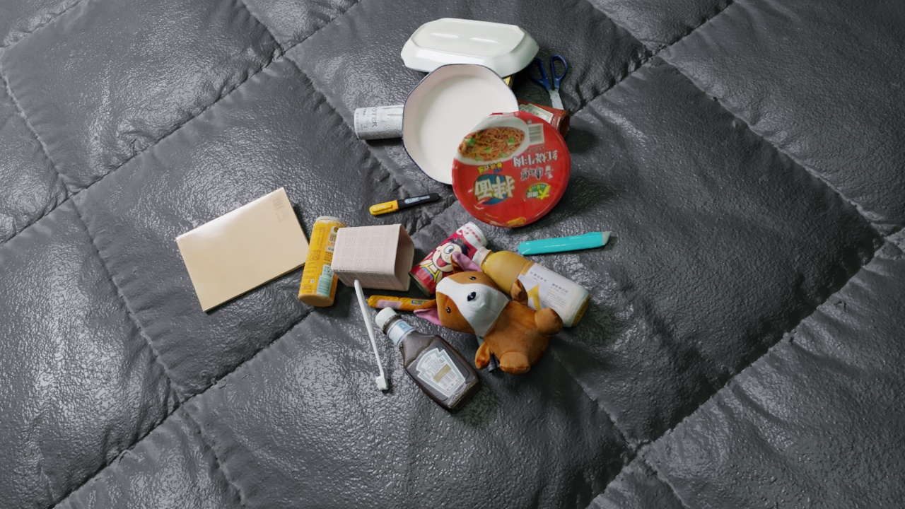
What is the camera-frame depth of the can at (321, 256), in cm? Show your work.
Edge pixels: (330, 216), (314, 306)
Physical size across the line of sight ~ 15.3 cm
Size in the image = sqrt((330 - 314)**2 + (306 - 216)**2) = 91 px
Focal length ~ 650 px
Depth = focal length * physical size / size in the image = 650 * 15.3 / 91 = 109.3 cm
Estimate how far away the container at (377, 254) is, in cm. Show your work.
Edge pixels: (332, 257), (413, 257)
Physical size across the line of sight ~ 13.3 cm
Size in the image = 413 - 332 = 81 px
Depth = focal length * physical size / size in the image = 650 * 13.3 / 81 = 106.7 cm
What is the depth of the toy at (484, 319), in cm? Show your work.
Edge pixels: (442, 278), (539, 360)
Physical size across the line of sight ~ 18.7 cm
Size in the image = sqrt((539 - 442)**2 + (360 - 278)**2) = 127 px
Depth = focal length * physical size / size in the image = 650 * 18.7 / 127 = 95.7 cm
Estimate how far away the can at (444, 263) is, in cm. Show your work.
Edge pixels: (419, 289), (484, 235)
Physical size across the line of sight ~ 13.7 cm
Size in the image = sqrt((484 - 419)**2 + (289 - 235)**2) = 85 px
Depth = focal length * physical size / size in the image = 650 * 13.7 / 85 = 104.8 cm
